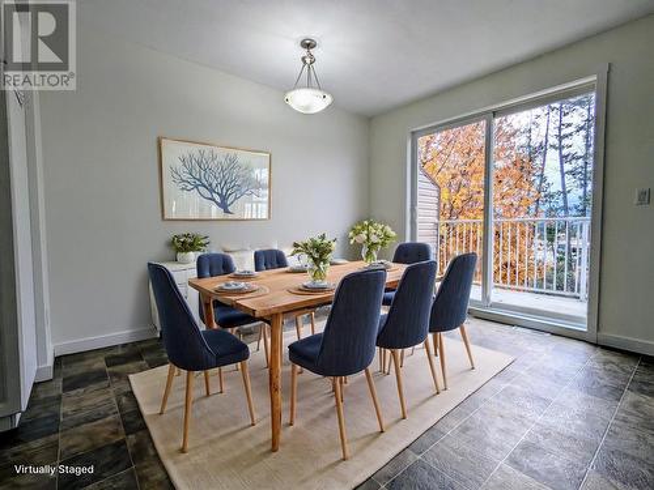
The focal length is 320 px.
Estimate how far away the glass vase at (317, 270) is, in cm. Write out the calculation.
Edge pixels: (320, 260), (320, 282)
Physical span: about 14.6 cm
Span in the image = 282 - 260 = 22 px
Distance = focal length * physical span / span in the image = 320 * 14.6 / 22 = 212.4 cm
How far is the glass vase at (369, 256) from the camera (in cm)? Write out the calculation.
Edge pixels: (366, 245), (366, 264)
Physical span: about 16.4 cm
Span in the image = 264 - 245 = 19 px
Distance = focal length * physical span / span in the image = 320 * 16.4 / 19 = 276.2 cm
